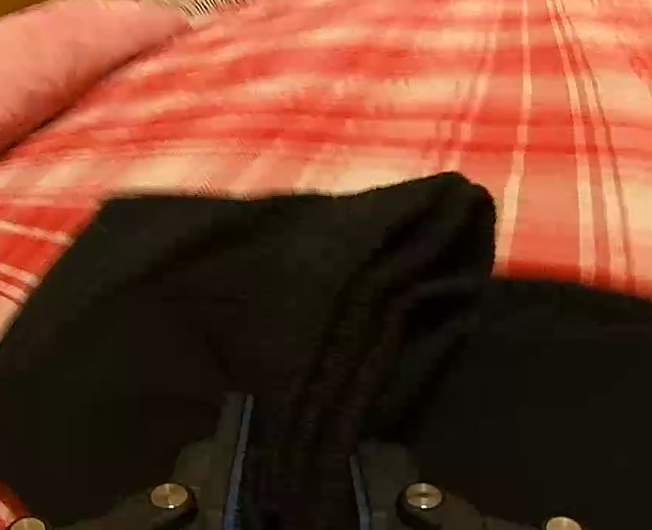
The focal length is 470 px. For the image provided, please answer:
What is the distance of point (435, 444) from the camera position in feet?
0.440

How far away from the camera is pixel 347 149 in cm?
31.5

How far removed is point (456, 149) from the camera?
0.934 feet

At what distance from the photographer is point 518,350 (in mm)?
148

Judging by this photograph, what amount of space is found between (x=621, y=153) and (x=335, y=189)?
178 mm

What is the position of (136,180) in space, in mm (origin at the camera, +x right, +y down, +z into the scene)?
(-150, -69, 349)

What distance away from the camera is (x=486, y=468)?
12.3cm

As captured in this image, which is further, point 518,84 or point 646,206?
point 518,84

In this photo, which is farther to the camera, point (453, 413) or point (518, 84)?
point (518, 84)

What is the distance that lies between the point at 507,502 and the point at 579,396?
42mm

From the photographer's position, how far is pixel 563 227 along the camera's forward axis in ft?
0.664

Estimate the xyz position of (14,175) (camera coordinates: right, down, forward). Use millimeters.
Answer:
(-383, -117, 482)

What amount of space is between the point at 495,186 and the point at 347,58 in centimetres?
30.6

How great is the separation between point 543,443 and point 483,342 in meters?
0.043

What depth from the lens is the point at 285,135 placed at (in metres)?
0.351

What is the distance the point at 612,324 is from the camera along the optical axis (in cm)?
14.4

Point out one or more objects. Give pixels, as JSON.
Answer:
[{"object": "black pants", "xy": [361, 338]}]

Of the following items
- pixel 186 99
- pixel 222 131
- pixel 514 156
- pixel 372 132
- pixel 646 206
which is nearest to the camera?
pixel 646 206
